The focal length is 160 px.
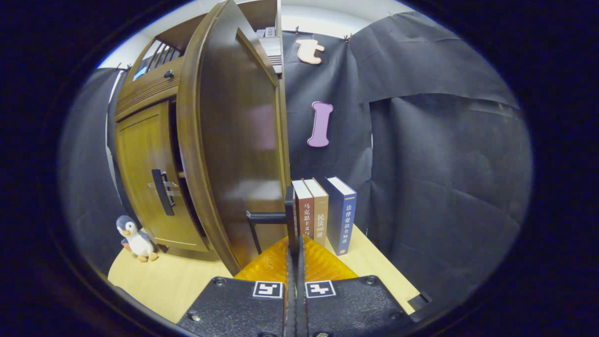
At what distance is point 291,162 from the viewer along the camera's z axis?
0.92m

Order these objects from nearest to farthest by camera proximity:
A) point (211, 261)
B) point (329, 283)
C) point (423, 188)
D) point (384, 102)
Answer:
point (329, 283), point (211, 261), point (423, 188), point (384, 102)

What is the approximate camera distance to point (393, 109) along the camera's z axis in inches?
25.93

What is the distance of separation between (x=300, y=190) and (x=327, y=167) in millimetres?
552

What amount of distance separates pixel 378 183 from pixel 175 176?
1042 mm

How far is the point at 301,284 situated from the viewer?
65 millimetres

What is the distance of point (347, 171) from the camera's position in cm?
103.1

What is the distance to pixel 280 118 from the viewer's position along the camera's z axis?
0.32 m

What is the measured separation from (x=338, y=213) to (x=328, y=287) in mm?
414

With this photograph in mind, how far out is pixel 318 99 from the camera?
86.4 cm

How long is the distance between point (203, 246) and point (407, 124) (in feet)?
3.30

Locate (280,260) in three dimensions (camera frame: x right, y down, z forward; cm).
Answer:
(-1.3, 7.5, 9.6)

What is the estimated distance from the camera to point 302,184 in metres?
0.52

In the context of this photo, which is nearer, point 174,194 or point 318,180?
point 174,194

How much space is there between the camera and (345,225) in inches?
17.33

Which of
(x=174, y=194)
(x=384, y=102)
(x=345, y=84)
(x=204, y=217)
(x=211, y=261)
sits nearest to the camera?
(x=204, y=217)

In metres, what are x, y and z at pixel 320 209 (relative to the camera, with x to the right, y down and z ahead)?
(0.060, 0.131, 0.429)

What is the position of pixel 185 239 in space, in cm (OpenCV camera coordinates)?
(-38.7, 27.0, 38.1)

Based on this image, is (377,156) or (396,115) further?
(377,156)

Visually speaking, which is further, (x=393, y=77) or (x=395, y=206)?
(x=395, y=206)

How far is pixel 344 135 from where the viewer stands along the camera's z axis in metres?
0.97

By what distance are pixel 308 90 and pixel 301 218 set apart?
79.9 cm

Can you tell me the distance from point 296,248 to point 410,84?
2.681 ft
